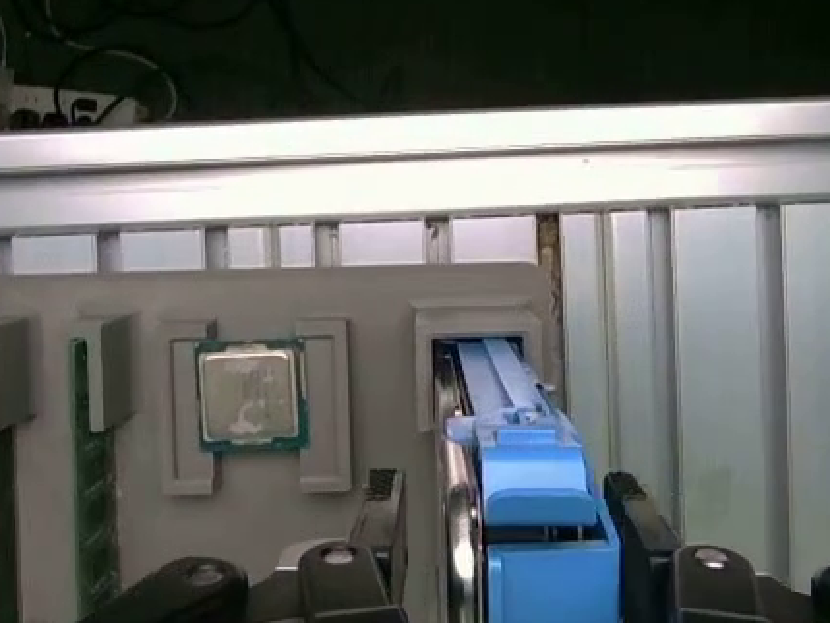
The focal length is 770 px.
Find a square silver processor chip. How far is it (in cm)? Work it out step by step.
Pixel: (252, 407)
Edges: (249, 345), (252, 446)
Size in the image = sqrt((252 - 249)**2 + (446 - 345)**2) = 101 px
Actual size ~ 3.4 cm
Distance = focal length * actual size / size in the image = 770 * 3.4 / 101 = 25.9 cm
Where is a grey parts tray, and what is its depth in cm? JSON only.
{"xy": [364, 326], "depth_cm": 26.7}
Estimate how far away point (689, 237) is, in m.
0.277
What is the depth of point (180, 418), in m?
0.260
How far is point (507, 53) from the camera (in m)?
1.108
